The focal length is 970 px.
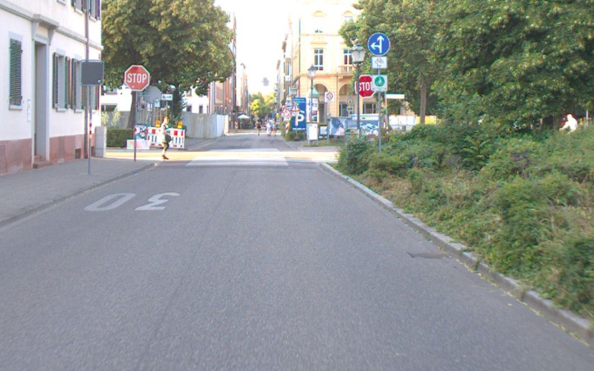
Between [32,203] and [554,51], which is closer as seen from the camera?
[32,203]

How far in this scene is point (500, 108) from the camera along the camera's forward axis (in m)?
24.7

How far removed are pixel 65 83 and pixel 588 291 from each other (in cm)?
2621

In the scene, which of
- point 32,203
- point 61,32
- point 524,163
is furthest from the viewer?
point 61,32

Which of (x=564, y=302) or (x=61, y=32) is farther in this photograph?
(x=61, y=32)

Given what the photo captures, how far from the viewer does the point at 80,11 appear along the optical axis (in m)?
34.3

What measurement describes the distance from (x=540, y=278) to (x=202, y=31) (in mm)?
45183

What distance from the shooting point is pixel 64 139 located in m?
31.5

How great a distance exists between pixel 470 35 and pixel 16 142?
12.2m

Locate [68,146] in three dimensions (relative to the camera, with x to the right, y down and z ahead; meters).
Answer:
(-7.56, -1.21, 32.03)

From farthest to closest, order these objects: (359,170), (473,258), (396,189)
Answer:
(359,170) > (396,189) > (473,258)

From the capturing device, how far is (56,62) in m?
29.9

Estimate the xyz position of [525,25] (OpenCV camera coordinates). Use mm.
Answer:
(5849, -3892, 24571)

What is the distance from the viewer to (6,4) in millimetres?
24247

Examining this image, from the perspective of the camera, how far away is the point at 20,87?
1016 inches

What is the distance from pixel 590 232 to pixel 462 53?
1762 cm

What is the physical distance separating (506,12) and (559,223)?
15.6m

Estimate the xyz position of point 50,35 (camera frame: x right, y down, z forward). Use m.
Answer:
(-7.47, -4.33, 29.11)

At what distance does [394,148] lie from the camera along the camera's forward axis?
2688cm

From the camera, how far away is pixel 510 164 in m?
19.3

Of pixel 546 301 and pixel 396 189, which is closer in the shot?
pixel 546 301

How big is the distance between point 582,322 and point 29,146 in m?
21.6

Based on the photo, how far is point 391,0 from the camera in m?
66.3
